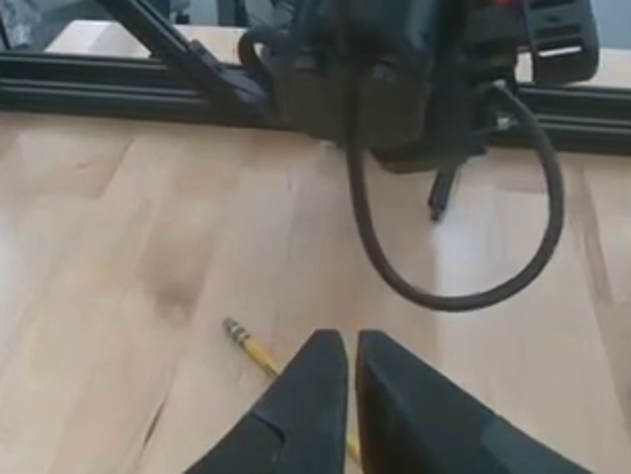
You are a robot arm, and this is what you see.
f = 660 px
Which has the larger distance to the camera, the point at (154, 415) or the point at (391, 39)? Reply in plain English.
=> Out of the point at (154, 415) and the point at (391, 39), the one further from the camera is the point at (154, 415).
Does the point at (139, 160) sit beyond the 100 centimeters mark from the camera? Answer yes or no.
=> No.
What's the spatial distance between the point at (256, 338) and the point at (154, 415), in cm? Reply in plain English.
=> The straight-line distance between the point at (256, 338) and the point at (154, 415) is 7.3 centimeters.
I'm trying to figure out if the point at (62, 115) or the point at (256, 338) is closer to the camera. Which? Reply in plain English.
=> Measured from the camera, the closer of the point at (62, 115) and the point at (256, 338) is the point at (256, 338).
